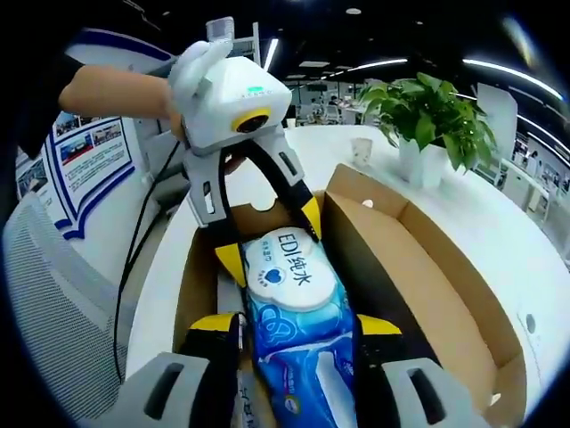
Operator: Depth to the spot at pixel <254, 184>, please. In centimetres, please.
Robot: The depth of the spot at pixel <254, 184> is 47.3 cm.
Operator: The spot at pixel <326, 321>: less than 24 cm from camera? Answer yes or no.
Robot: Yes
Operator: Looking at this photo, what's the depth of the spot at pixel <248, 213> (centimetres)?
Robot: The spot at pixel <248, 213> lies at roughly 21.4 cm from the camera.
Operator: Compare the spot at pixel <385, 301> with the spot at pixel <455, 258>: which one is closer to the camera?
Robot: Of the spot at pixel <385, 301> and the spot at pixel <455, 258>, the shallower in depth is the spot at pixel <385, 301>.
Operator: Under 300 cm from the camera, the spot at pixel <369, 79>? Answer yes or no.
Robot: No
